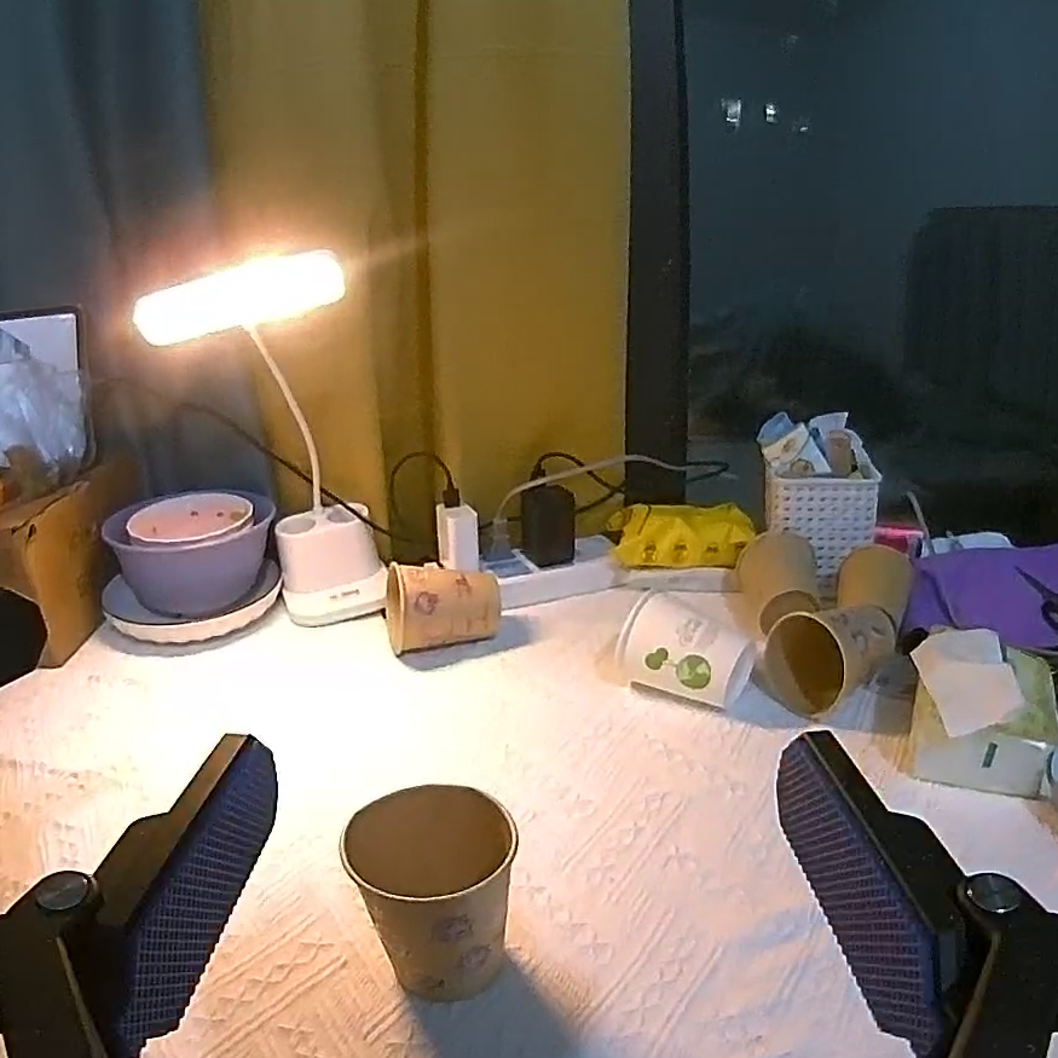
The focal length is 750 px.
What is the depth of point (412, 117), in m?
0.570
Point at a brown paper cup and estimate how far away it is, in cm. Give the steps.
Location: (432, 608)
Opposite edges: (442, 567), (442, 646)
Size in the image = 646 − 567 = 79 px
Real size ≈ 6.2 cm
Depth = focal length × real size ÷ size in the image = 750 × 6.2 ÷ 79 = 58.9 cm
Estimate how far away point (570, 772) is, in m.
0.450
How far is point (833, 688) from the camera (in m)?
0.485
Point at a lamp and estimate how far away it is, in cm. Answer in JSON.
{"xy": [331, 576], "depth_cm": 67.4}
